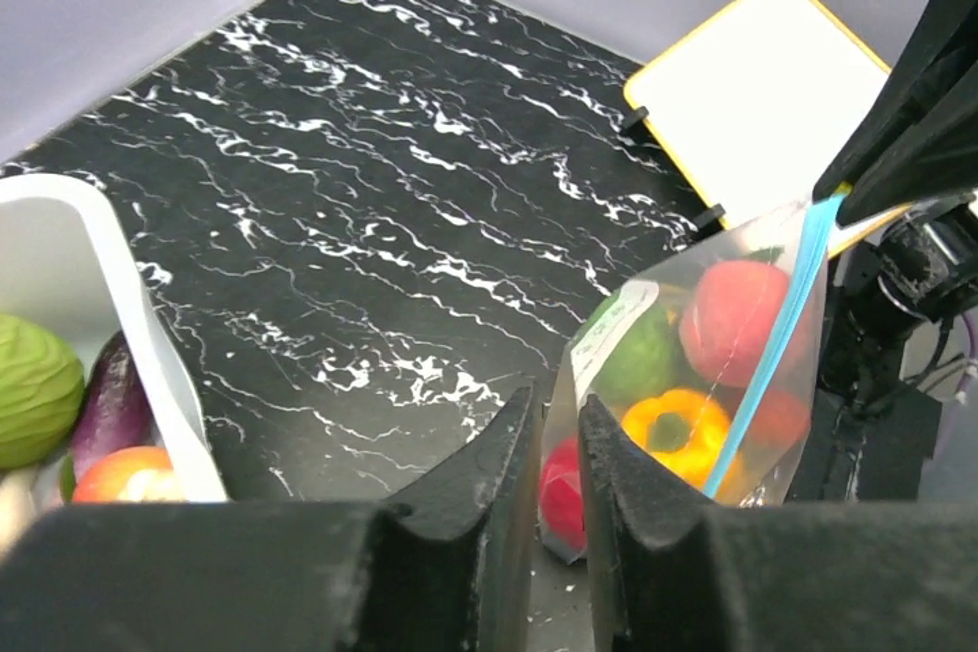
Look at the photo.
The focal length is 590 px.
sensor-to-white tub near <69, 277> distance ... 37.7 centimeters
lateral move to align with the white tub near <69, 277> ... left: 32.2 centimeters
